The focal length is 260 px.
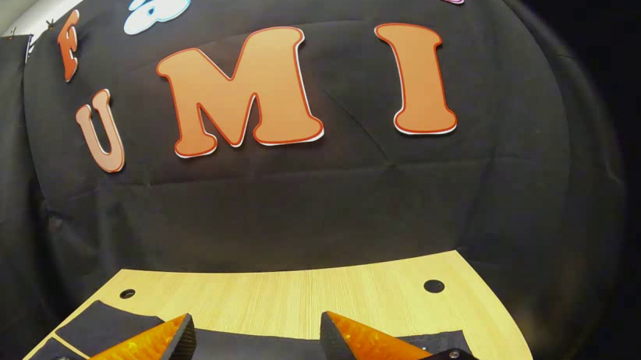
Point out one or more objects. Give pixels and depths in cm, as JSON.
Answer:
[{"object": "black cloth wall", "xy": [257, 209], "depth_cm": 58.9}]

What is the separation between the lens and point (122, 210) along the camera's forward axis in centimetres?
55.7

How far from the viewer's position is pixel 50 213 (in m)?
0.509

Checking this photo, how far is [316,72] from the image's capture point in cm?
50.7

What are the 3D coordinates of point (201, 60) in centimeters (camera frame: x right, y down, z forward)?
(-25.2, -33.3, 48.0)

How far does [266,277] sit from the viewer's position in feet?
2.098

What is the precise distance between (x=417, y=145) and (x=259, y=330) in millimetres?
594

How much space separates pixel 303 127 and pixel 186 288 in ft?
1.921

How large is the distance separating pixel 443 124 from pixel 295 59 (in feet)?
1.262

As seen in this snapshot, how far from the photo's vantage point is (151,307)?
0.463 meters

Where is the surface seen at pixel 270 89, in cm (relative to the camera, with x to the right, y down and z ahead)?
(-9.8, -22.8, 51.0)

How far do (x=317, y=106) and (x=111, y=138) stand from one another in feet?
1.812

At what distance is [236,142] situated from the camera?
0.537 m

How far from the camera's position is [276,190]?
1.891 feet

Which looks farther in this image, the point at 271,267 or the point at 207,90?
the point at 271,267

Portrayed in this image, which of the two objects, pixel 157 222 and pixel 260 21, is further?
pixel 157 222

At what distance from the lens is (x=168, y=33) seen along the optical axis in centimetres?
45.7
